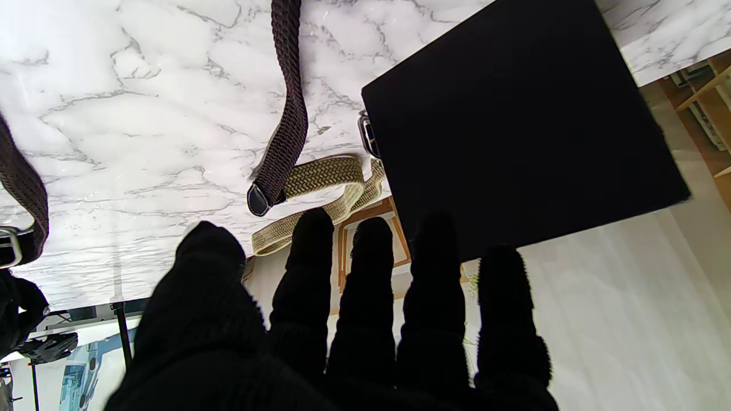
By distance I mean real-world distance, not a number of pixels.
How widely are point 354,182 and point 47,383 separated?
3412 mm

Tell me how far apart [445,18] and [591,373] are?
535mm

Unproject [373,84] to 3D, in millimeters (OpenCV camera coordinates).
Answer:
(11, -98, 230)

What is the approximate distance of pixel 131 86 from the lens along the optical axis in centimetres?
17.8

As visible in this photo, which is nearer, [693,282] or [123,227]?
[123,227]

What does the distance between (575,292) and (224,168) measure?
535 millimetres

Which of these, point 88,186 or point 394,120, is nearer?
point 394,120

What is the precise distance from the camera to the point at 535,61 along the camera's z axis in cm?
17.6

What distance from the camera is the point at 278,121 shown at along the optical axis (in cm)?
25.2

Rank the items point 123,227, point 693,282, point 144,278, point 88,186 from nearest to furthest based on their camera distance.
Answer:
point 88,186 < point 123,227 < point 693,282 < point 144,278

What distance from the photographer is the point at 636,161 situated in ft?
0.50

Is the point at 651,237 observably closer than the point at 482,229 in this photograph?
No

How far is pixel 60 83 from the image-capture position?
164 millimetres

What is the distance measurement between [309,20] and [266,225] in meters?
0.41

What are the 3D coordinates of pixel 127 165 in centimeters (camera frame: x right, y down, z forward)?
(-18.9, -4.3, 25.3)

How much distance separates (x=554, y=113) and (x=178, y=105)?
229 millimetres

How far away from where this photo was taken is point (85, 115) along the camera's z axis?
190 millimetres

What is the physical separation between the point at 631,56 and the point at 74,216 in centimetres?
57.4

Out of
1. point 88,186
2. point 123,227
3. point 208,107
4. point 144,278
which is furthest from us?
point 144,278

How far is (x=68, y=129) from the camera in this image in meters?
0.20

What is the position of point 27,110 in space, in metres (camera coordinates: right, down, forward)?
(-0.189, -0.062, 0.174)

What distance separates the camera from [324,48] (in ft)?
0.62

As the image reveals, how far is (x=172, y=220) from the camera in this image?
0.40 m
